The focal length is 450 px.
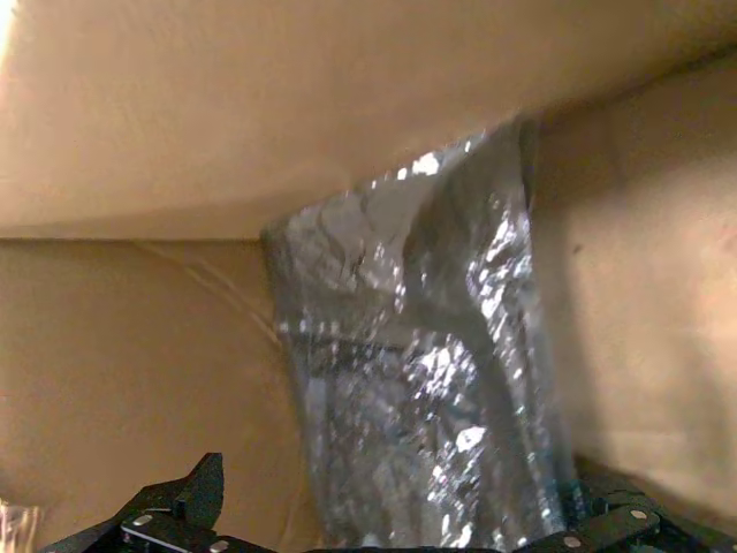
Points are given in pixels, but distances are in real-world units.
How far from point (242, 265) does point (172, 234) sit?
4.4cm

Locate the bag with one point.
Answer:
(426, 381)

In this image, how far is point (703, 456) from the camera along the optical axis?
0.145 metres

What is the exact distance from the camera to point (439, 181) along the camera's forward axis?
0.185 metres

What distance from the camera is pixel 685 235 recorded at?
5.70 inches

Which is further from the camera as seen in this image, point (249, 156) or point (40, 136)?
point (249, 156)

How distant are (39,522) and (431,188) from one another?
19.6 centimetres

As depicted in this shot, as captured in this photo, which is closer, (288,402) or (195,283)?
(195,283)

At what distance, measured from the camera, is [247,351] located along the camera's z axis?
0.790ft

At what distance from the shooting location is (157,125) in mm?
119

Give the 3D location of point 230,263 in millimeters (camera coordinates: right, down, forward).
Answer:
(-72, -6, 243)

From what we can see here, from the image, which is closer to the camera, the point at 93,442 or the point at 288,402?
the point at 93,442

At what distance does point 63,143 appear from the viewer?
12.0 cm

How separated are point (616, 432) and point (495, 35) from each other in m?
0.141

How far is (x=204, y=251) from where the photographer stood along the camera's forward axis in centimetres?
23.3

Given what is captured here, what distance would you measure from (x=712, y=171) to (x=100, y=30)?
0.168 m

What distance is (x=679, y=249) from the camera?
146mm

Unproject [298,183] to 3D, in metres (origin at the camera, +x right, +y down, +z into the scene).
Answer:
(-0.027, -0.037, 0.183)
